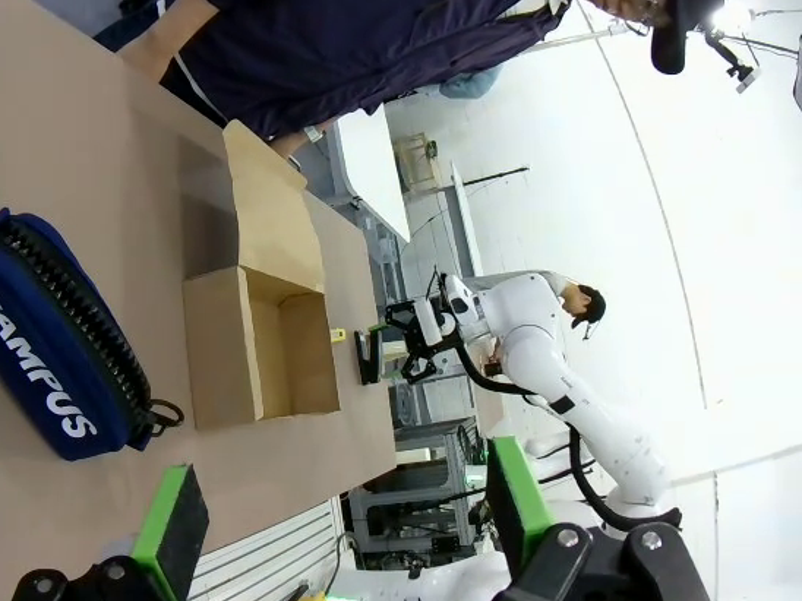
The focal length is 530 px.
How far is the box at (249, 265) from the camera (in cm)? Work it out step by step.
Actual span ≈ 41.0 cm
Edge pixels: (233, 123), (267, 416)
Apparent span = √((267 - 233)² + (416 - 123)²) = 295 px
Distance = focal length · actual span / apparent span = 530 · 41.0 / 295 = 73.7 cm
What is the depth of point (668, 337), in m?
3.642
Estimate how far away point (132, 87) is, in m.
0.591
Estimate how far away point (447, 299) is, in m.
0.885
